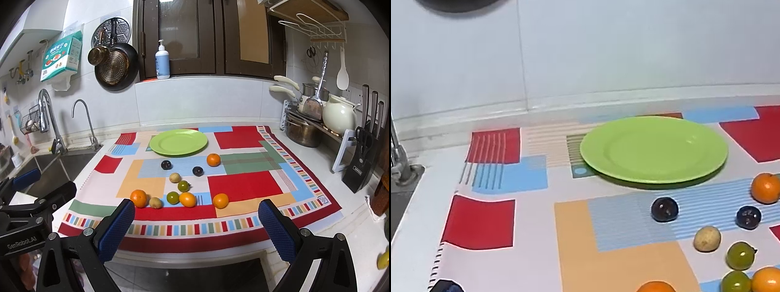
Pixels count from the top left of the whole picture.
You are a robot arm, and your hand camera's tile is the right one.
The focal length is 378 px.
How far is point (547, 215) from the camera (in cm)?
44.7
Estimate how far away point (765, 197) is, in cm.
44.6
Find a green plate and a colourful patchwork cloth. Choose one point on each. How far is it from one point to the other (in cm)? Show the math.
Green plate: pixel (653, 149), depth ≈ 58.2 cm
Colourful patchwork cloth: pixel (615, 263), depth ≈ 37.4 cm
Difference across the image ≈ 14.0 cm
Depth difference = 58.2 − 37.4 = 20.8 cm
Total distance = √(difference across the image² + depth difference²) = √(14.0² + 20.8²) = 25.1 cm
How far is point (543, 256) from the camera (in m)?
0.38
